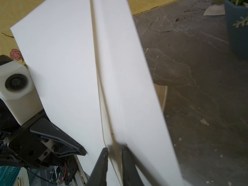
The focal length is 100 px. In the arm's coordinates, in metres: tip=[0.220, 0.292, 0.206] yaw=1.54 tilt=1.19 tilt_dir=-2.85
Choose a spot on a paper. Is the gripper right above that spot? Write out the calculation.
Paper: at (65, 72)
Going straight down, the gripper lands at: (116, 154)
Offset right in the picture ≈ -0.006 m
Offset up in the picture ≈ 0.052 m
Picture right, in the arm's axes = (cos(yaw), sin(yaw)) = (cos(1.54), sin(1.54)) = (0.031, 1.000)
Picture up, in the arm's axes = (-sin(yaw), cos(yaw)) = (-1.000, 0.031)
Move = offset right × picture right + offset up × picture up = -0.006 × (0.031, 1.000) + 0.052 × (-1.000, 0.031) = (-0.052, -0.004) m
Target = tip + move = (0.220, 0.292) + (-0.052, -0.004) = (0.168, 0.288) m
Distance to move = √((-0.052)² + (-0.004)²) = 0.052 m
Lined up (within 0.02 m)? 0.052 ≥ 0.02, so no
